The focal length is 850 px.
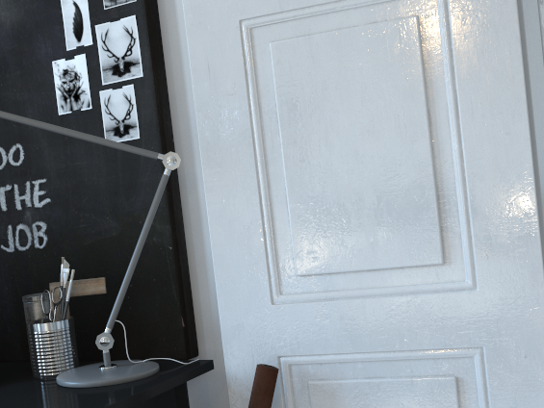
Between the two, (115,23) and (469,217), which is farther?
(115,23)

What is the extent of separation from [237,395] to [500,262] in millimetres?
620

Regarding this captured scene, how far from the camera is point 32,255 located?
7.30 feet

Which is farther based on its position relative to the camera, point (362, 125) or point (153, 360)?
point (153, 360)

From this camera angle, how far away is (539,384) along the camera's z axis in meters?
1.68

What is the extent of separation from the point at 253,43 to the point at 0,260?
967mm

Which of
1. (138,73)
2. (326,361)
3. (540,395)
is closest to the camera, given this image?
(540,395)

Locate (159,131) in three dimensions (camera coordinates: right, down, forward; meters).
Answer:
(-0.27, -0.17, 2.04)

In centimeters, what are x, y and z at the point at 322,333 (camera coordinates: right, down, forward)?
(10, 27, 179)

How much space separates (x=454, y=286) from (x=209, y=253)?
2.03 ft

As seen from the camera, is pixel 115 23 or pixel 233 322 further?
pixel 115 23

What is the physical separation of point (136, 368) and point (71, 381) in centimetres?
14

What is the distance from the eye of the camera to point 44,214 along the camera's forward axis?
220 centimetres

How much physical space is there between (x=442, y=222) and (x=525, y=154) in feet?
0.66

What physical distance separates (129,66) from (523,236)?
99 centimetres

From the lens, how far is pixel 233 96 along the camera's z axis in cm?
183

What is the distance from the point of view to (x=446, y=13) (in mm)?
1706

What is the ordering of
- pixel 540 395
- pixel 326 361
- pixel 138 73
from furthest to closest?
pixel 138 73 → pixel 326 361 → pixel 540 395

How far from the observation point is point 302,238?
1798mm

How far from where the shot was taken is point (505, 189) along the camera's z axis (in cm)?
169

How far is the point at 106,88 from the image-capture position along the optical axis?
6.87ft

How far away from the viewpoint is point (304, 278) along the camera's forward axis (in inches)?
71.2

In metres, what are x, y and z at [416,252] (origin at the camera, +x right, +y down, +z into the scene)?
(0.29, 0.10, 1.74)
